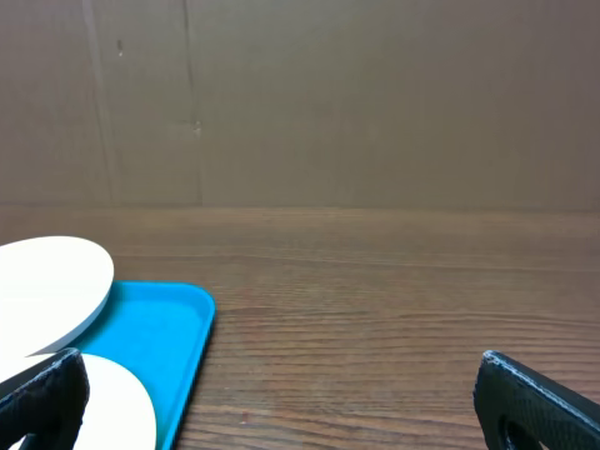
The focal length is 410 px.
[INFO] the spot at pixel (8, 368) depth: 297 millimeters
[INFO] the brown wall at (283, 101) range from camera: 564 millimeters
